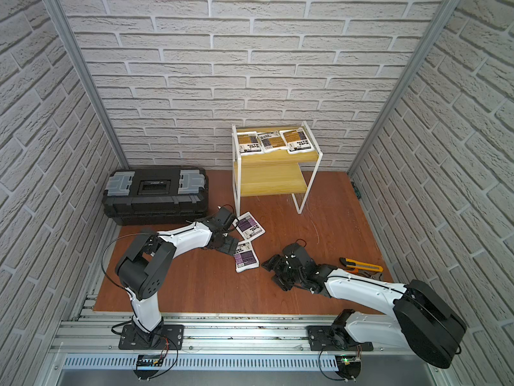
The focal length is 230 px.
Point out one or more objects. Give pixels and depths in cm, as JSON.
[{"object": "yellow utility knife", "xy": [346, 262], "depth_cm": 90.7}, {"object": "black plastic toolbox", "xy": [131, 196], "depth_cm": 90.4}]
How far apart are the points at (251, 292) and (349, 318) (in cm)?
32.3
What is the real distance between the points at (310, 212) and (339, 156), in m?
0.358
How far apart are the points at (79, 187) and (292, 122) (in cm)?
91.0
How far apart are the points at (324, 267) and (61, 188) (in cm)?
86.0
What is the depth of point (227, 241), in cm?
85.9
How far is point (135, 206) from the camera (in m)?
0.917
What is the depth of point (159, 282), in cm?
50.5
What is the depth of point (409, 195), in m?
0.862
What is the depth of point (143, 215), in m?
0.930
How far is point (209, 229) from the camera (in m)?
0.673
